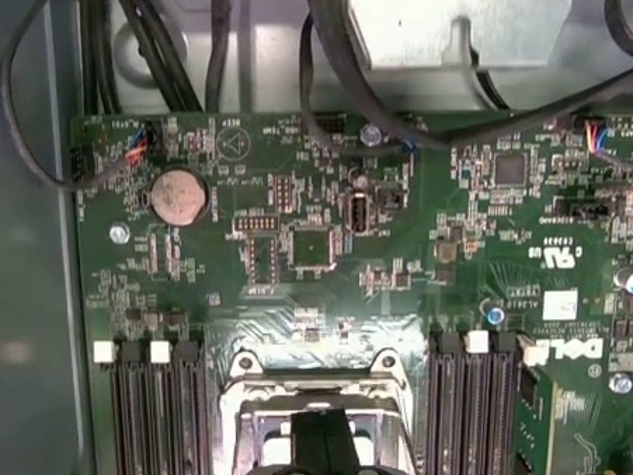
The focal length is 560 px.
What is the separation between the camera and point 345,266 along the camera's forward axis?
214mm

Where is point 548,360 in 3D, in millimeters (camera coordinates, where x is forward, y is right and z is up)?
(227, 91, -48)

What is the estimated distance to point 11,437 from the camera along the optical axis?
0.542 feet

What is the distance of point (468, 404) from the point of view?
22.5 centimetres

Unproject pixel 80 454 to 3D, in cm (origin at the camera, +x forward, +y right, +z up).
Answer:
(21.7, -9.2, -8.5)

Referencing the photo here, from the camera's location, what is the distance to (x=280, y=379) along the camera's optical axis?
0.721 feet

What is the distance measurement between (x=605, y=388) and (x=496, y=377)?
1.85 inches

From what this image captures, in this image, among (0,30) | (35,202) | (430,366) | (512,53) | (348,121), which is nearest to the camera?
(512,53)

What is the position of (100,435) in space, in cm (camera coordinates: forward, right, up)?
(22.3, -8.7, -7.9)

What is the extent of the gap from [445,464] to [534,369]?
5.7cm

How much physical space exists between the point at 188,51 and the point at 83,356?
0.126 m

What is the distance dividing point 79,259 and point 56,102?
2.36 inches

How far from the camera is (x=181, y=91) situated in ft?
0.680

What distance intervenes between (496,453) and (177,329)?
13.6 cm

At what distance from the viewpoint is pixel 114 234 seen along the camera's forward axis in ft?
0.675

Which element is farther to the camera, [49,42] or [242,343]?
[242,343]

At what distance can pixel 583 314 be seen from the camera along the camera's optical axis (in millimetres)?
223

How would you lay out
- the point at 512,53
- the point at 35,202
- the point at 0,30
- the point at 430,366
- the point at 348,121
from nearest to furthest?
the point at 512,53
the point at 0,30
the point at 35,202
the point at 348,121
the point at 430,366

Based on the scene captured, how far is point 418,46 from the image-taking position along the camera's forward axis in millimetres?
119

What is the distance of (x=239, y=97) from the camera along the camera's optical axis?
8.37 inches

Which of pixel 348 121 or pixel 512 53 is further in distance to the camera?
pixel 348 121

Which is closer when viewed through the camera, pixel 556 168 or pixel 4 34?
pixel 4 34

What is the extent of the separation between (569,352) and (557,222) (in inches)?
2.09
